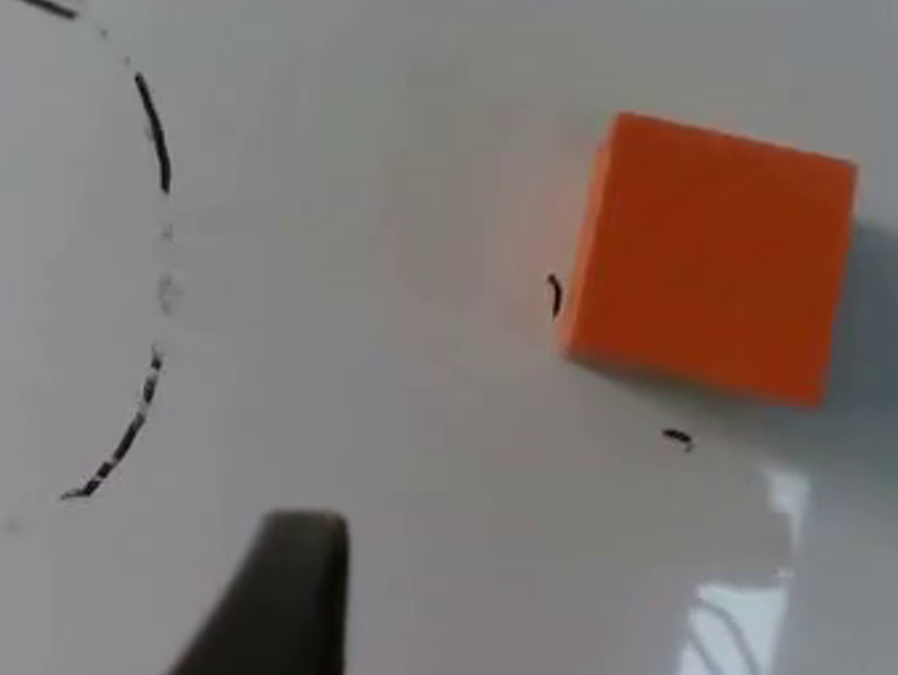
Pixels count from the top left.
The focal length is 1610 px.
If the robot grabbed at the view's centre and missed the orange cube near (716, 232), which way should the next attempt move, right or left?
right
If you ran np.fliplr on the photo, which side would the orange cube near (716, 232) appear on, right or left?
left
